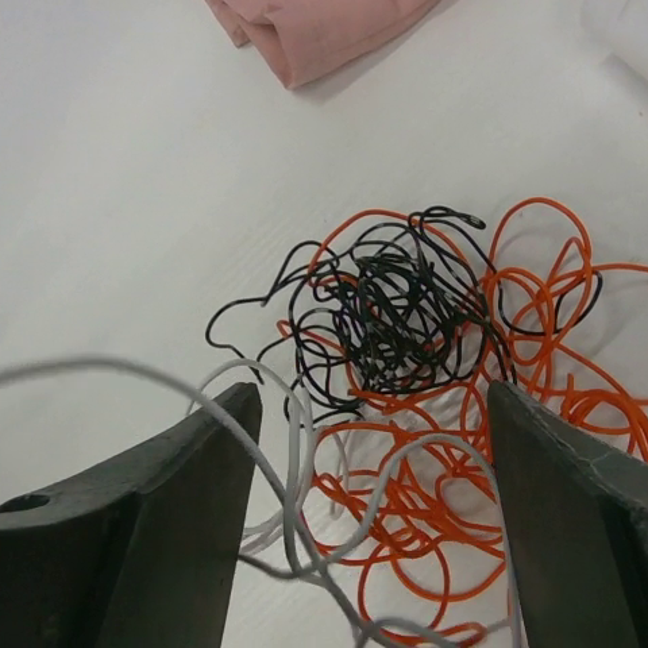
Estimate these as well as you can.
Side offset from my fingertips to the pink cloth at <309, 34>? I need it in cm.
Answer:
left 2.6
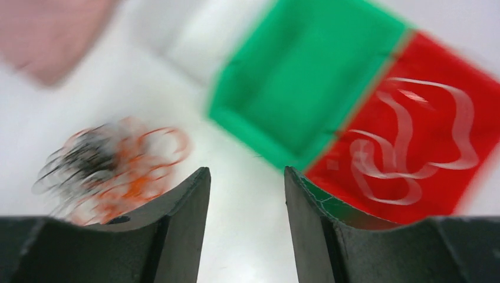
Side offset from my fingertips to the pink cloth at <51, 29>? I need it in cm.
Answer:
left 24.3
